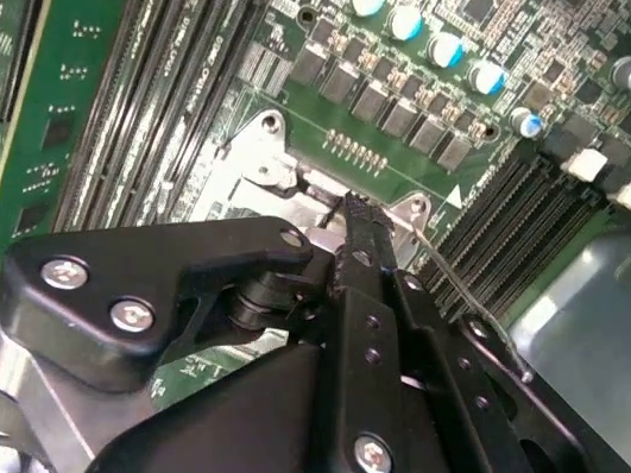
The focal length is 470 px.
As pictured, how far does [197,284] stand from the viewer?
0.089 m

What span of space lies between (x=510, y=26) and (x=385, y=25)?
0.036 meters

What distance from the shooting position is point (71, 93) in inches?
5.08

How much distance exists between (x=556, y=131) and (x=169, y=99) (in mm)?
115

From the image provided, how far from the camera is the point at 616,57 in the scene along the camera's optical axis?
0.452 feet

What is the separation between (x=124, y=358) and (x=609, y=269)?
0.526 ft

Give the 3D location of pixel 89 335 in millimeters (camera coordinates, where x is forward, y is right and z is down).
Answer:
(63, -30, 13)

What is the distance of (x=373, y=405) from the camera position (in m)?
0.070

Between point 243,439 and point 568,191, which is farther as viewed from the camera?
point 568,191

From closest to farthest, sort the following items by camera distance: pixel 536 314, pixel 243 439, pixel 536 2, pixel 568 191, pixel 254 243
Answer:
pixel 243 439
pixel 254 243
pixel 536 2
pixel 568 191
pixel 536 314

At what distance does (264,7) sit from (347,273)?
0.079 meters

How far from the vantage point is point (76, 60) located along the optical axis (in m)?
0.123

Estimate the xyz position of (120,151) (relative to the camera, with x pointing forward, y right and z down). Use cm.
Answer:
(15.1, -6.2, -2.7)

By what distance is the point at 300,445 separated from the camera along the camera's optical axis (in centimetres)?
6.6

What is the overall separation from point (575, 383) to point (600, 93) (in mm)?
92

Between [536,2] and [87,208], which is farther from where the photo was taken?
[87,208]

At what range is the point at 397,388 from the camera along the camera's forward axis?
7.7 centimetres

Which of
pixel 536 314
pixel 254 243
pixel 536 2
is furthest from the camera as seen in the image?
pixel 536 314

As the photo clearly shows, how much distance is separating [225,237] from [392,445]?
0.177 ft

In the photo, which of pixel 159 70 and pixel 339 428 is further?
pixel 159 70

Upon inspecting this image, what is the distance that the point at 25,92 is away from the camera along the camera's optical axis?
113 millimetres

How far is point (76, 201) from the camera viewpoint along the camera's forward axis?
0.158 meters

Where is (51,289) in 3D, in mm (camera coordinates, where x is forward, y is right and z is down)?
(65, -37, 7)
